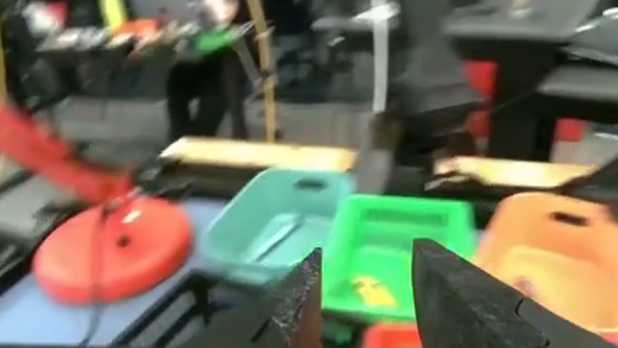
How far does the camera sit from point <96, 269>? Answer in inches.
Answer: 16.1 in
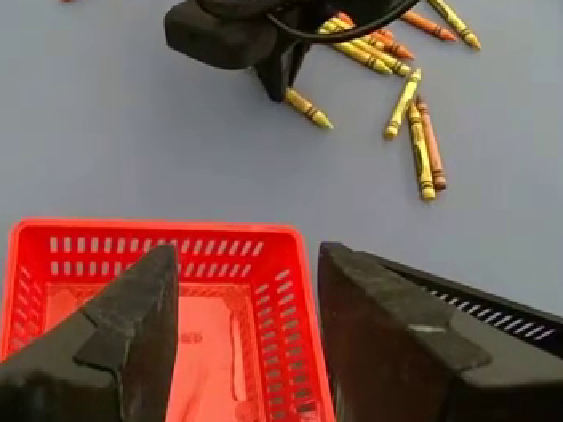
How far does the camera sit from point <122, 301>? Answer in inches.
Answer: 3.0 in
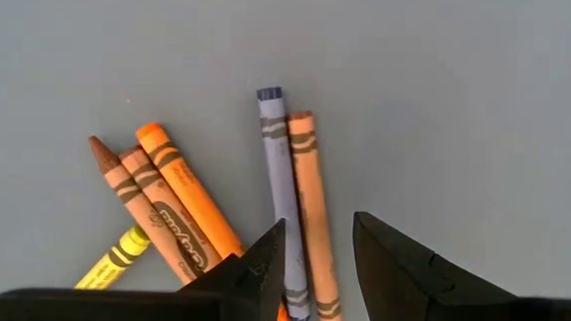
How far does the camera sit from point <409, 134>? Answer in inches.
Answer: 4.4 in
